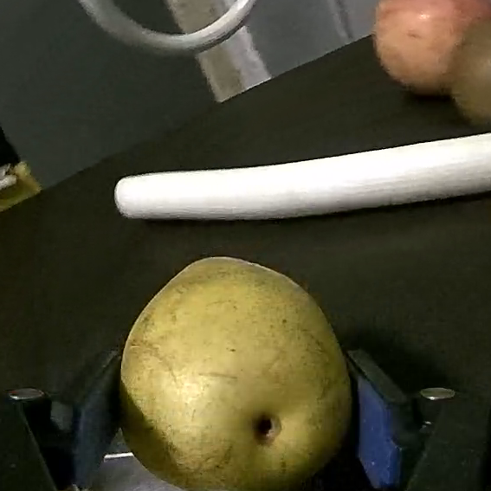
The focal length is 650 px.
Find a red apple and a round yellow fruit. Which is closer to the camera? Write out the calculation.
Red apple: at (424, 18), depth ≈ 28.5 cm
Round yellow fruit: at (232, 370), depth ≈ 11.6 cm
Comparison: 11.6 < 28.5
Answer: round yellow fruit
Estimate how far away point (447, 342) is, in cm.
19.7
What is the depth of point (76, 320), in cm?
29.0
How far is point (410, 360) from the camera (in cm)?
19.9
